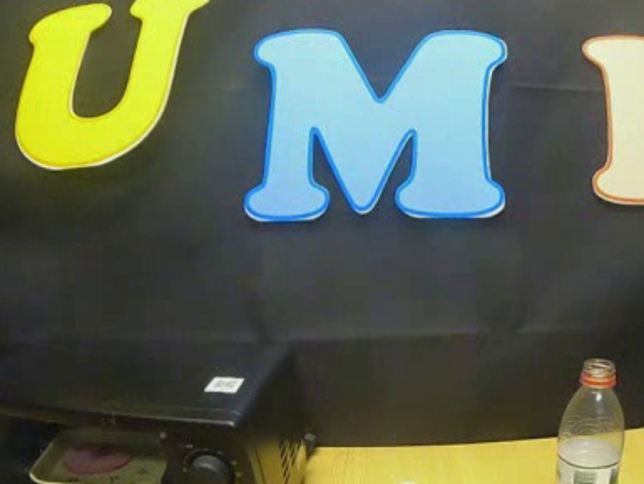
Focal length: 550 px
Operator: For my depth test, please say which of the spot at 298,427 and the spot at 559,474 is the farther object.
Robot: The spot at 298,427
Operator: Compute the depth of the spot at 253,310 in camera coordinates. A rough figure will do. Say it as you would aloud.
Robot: Sixty-seven centimetres
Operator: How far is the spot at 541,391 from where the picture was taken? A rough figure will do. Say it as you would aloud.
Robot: Sixty-one centimetres
